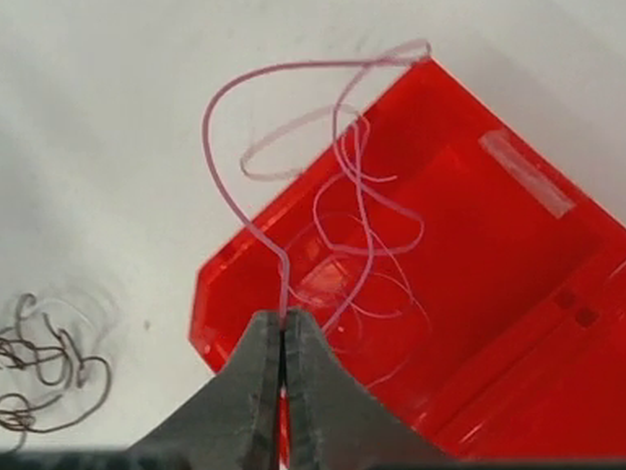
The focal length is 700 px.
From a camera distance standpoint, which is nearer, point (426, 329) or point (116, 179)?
point (426, 329)

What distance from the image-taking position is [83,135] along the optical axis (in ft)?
1.495

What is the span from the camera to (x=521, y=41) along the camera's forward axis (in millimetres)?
378

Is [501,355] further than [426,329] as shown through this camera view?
No

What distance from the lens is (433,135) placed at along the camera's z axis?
34.9cm

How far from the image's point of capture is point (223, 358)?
34.0 centimetres

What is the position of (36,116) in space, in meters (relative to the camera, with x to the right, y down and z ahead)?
(-0.189, -0.081, 0.472)

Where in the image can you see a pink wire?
(208,129)

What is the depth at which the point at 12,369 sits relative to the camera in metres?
0.431

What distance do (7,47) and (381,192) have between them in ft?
1.004

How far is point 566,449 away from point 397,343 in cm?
9.2

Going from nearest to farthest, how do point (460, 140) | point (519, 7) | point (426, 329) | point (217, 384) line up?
point (217, 384), point (460, 140), point (426, 329), point (519, 7)

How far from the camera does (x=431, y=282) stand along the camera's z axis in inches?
14.15

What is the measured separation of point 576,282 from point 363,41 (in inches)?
8.03

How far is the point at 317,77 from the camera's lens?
411 mm

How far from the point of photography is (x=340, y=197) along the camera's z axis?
33.4 centimetres

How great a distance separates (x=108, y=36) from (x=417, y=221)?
0.251m

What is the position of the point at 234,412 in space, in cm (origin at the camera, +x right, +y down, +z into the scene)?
(-1.0, 2.2, 8.8)
